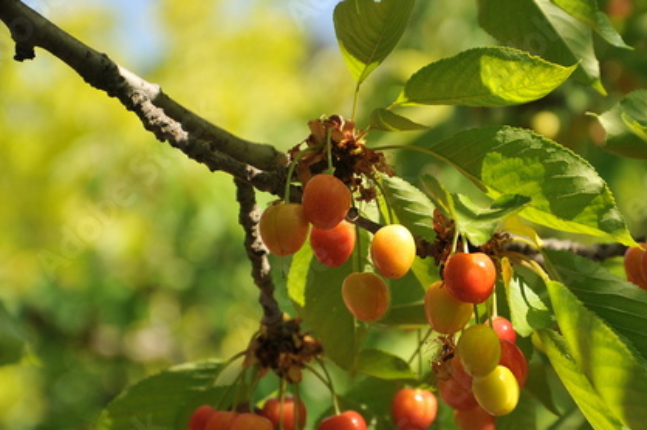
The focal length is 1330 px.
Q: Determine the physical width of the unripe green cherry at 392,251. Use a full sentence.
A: Width-wise, the unripe green cherry at 392,251 comes in at 18 millimetres.
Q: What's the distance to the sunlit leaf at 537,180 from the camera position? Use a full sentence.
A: From the lens, the sunlit leaf at 537,180 is about 455 millimetres away.
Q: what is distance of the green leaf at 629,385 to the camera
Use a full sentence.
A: The camera sees the green leaf at 629,385 at a depth of 405 millimetres.
